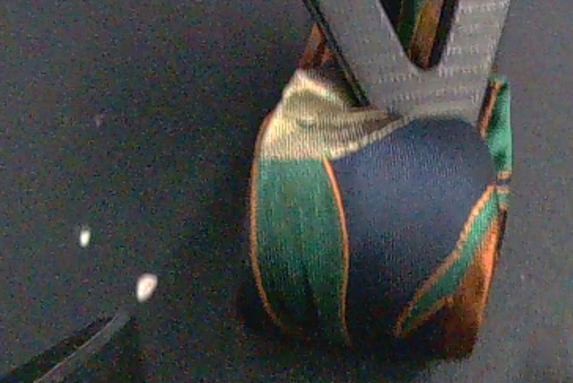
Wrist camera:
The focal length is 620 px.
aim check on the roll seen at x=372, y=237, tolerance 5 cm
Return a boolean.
True
